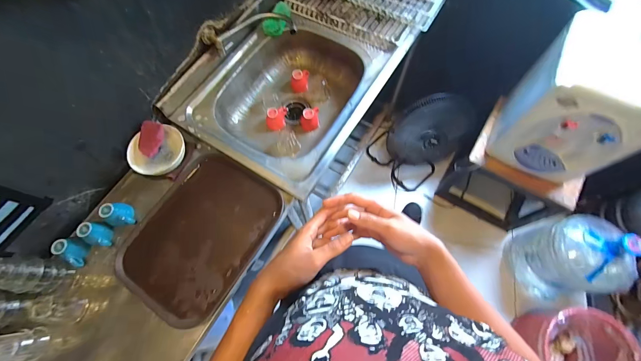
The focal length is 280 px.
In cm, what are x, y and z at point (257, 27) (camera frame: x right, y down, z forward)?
(-21.3, -52.1, 96.6)

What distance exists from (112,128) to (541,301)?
1.81 metres

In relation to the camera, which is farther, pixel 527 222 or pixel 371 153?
pixel 371 153

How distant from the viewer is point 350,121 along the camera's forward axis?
0.83m

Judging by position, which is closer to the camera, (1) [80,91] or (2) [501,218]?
(1) [80,91]

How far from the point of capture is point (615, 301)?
1.28m

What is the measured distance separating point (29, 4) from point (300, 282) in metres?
0.64

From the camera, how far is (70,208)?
2.373ft

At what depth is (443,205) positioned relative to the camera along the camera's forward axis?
1523 mm

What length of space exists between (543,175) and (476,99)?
1.403 ft

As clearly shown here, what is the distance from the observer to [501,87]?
1.17 metres

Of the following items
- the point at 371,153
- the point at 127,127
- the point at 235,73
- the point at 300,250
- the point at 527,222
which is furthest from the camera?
the point at 371,153

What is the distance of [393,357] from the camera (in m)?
0.20

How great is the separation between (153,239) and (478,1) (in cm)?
132.5

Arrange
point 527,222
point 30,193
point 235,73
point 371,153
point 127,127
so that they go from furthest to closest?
point 371,153 → point 527,222 → point 235,73 → point 127,127 → point 30,193

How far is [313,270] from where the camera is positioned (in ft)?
1.21

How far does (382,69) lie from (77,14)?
0.74 meters

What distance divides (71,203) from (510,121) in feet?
4.70

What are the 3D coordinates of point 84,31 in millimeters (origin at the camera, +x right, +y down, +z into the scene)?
(-473, -299, 568)

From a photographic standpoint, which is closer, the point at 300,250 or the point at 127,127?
the point at 300,250

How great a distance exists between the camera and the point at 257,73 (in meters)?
1.00

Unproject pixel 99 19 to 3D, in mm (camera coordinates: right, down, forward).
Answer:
(-448, -326, 575)

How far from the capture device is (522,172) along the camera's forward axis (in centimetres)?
108.7
